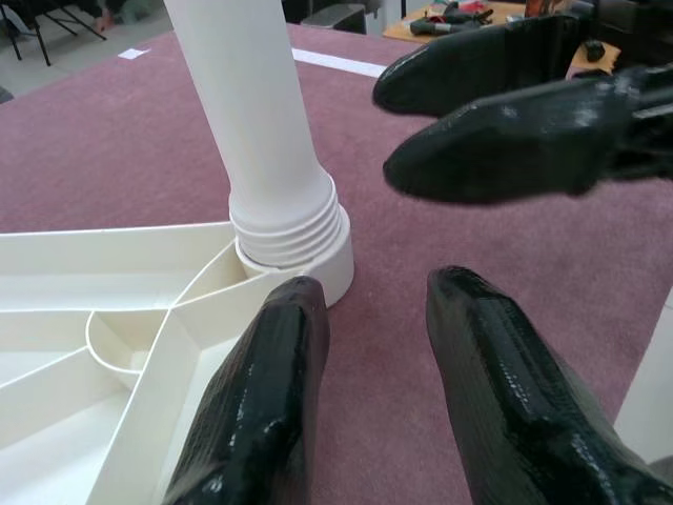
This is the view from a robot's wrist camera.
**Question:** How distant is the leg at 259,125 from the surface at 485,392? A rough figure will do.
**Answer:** 13 centimeters

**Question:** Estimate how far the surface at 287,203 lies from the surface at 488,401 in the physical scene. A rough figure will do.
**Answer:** 13 centimeters

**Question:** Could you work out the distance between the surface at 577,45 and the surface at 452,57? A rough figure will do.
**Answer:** 5 centimeters

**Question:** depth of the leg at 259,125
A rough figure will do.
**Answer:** 16 centimeters

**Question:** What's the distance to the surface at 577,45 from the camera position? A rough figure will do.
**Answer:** 16 centimeters

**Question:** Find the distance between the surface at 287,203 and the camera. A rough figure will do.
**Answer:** 18 centimeters

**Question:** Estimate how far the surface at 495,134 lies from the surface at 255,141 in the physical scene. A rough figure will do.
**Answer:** 10 centimeters

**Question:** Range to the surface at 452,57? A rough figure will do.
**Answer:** 16 centimeters

